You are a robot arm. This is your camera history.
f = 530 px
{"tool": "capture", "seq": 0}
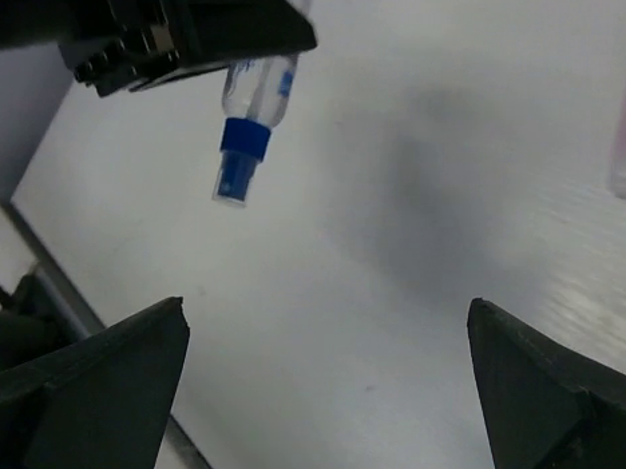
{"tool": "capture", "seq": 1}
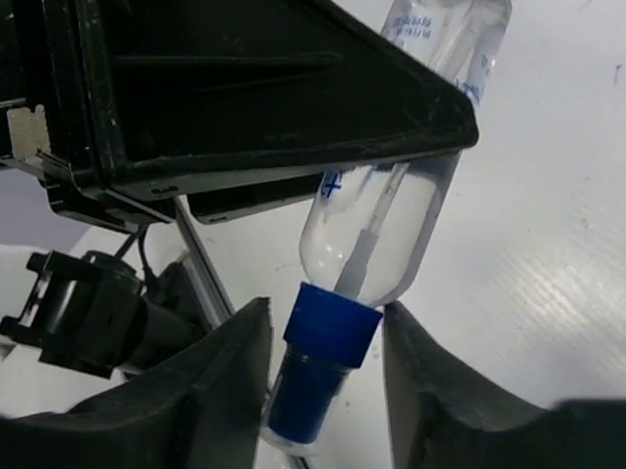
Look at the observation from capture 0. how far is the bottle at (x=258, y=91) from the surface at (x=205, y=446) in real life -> 9.4in
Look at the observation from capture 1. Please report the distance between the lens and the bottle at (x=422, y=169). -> 5.0in
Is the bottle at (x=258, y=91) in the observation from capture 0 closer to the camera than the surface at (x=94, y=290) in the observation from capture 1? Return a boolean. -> True
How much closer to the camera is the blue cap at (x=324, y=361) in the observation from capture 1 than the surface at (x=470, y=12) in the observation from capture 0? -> 7.8in
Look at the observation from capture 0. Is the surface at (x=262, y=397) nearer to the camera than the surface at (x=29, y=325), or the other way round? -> The surface at (x=262, y=397)
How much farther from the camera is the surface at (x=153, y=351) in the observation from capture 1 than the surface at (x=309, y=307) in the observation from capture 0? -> 3.8in
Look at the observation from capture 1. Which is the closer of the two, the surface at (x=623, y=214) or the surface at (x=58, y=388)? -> The surface at (x=623, y=214)
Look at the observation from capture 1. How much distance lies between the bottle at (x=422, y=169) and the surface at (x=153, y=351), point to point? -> 14.0in
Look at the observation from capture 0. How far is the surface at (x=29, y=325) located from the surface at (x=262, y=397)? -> 10.0in
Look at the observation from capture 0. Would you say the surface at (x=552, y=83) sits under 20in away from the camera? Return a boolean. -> True
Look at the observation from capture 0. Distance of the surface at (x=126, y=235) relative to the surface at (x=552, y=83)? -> 14.7in
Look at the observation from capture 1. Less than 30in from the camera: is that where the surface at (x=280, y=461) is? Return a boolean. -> True
